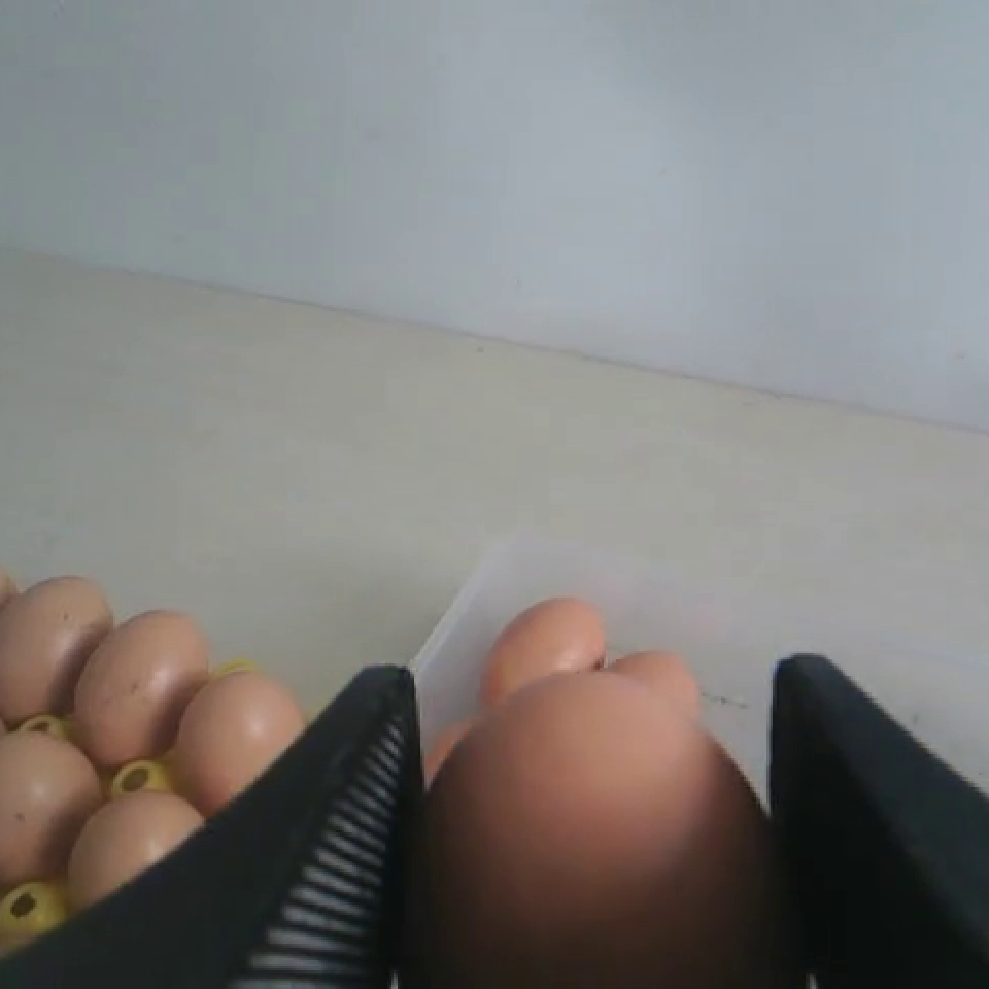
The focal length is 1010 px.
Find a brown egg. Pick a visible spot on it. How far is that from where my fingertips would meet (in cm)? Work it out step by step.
Where the fingertips would meet: at (592, 739), depth ~ 12.0 cm
Brown egg: at (145, 670), depth ~ 35.4 cm
Ahead = object depth - fingertip depth = 35.4 - 12.0 = 23.4 cm
Right of the fingertips ~ -15.2 cm
Down from the fingertips ~ 4.1 cm
Total distance = sqrt(ahead**2 + right**2 + down**2) = sqrt(23.4**2 + (-15.2)**2 + 4.1**2) = 28.2 cm
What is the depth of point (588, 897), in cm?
9.0
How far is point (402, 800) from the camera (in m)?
0.108
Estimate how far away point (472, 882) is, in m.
0.093
